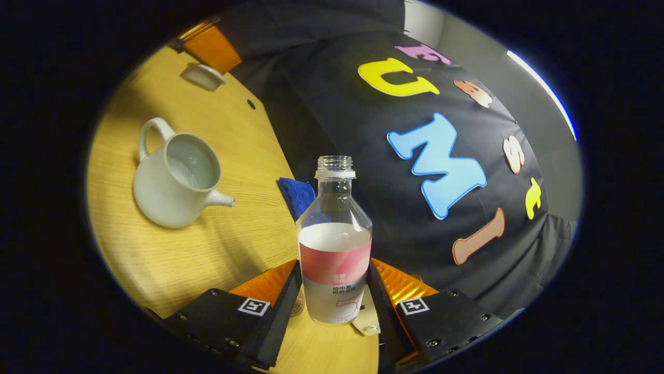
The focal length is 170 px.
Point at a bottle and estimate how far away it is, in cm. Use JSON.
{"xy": [333, 222], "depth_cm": 10.5}
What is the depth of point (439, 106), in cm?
45.7
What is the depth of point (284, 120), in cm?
55.0
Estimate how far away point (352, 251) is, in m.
0.101
